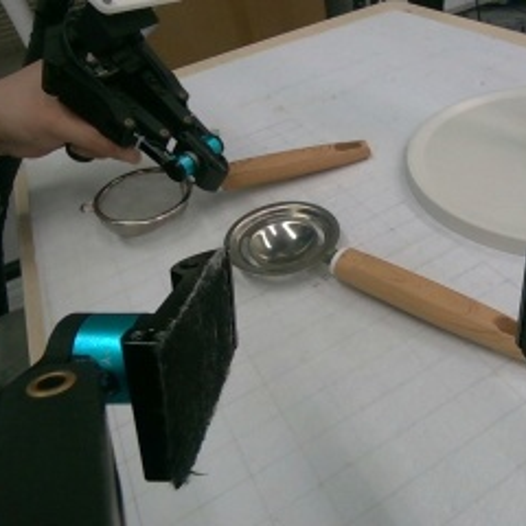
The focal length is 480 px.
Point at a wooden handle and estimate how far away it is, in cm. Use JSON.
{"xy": [424, 299], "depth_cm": 24.1}
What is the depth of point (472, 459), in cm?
19.6
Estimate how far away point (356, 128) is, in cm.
42.0
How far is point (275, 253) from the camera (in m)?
0.294
